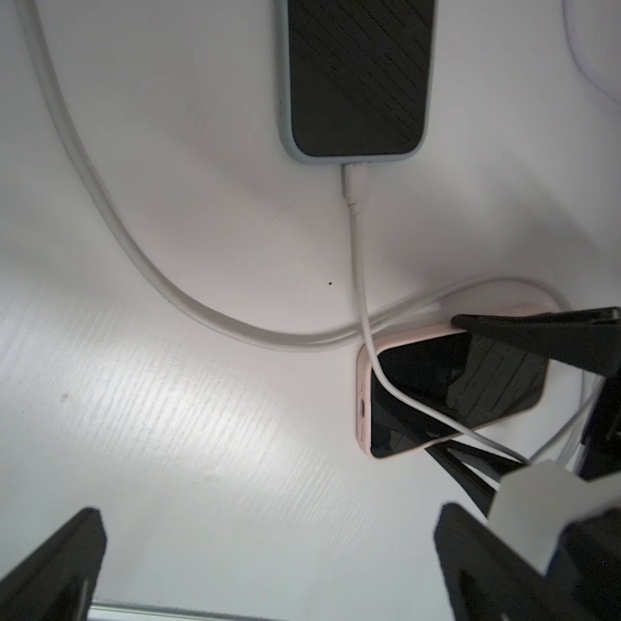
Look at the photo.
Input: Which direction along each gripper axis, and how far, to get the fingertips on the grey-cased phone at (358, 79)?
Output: 1.5 in right, 4.2 in up and 4.8 in forward.
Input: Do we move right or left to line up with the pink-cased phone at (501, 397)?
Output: The pink-cased phone at (501, 397)? right.
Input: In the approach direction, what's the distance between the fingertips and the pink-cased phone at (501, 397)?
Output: About 5.3 in, forward only.
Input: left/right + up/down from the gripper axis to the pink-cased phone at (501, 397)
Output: Move the gripper 6.3 in right and 2.8 in down.
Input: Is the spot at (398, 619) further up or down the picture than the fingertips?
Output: The spot at (398, 619) is further down in the picture.
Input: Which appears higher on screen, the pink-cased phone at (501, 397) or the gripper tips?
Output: In the image, the pink-cased phone at (501, 397) appears higher than the gripper tips.
